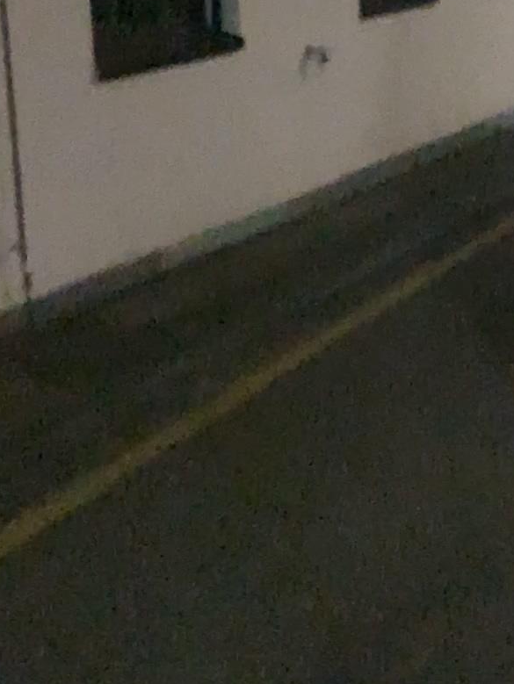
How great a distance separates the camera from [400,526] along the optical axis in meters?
3.63

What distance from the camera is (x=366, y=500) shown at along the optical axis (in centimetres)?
381

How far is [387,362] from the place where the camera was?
16.1ft

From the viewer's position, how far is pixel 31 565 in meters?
3.54

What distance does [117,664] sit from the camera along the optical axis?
3.06 metres

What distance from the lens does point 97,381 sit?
4769mm
